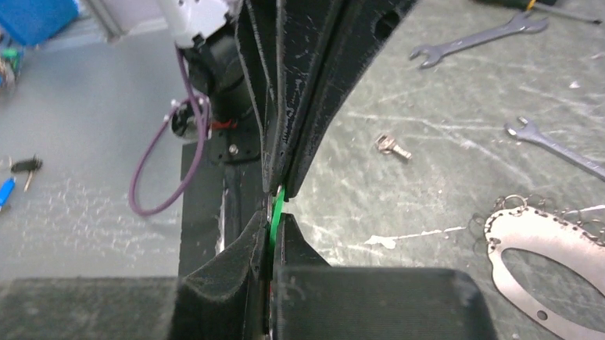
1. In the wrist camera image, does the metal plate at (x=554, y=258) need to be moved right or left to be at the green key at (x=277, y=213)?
Left.
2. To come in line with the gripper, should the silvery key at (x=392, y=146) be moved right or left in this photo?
Left.
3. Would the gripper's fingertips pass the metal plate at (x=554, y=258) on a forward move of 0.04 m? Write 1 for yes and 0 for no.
0
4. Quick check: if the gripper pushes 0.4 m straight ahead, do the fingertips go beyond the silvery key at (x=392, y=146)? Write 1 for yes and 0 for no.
1
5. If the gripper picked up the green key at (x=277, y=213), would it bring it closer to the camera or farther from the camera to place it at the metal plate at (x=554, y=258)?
Farther.
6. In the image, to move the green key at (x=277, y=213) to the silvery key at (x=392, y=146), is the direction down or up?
Up.
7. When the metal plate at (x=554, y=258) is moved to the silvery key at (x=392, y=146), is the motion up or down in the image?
Up.
